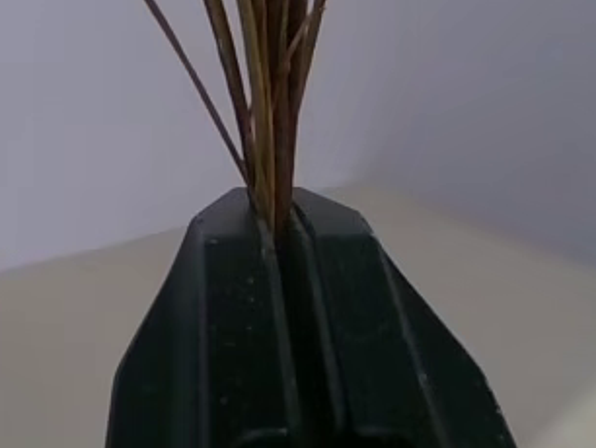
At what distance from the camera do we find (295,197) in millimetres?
88

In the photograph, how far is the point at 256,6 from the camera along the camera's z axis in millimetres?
81

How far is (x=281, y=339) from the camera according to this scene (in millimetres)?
68

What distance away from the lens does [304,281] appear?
7.5 centimetres

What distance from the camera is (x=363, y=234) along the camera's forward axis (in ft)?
0.262

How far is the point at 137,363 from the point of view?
67mm

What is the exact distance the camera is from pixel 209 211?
0.086 meters

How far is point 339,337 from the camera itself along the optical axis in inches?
2.71
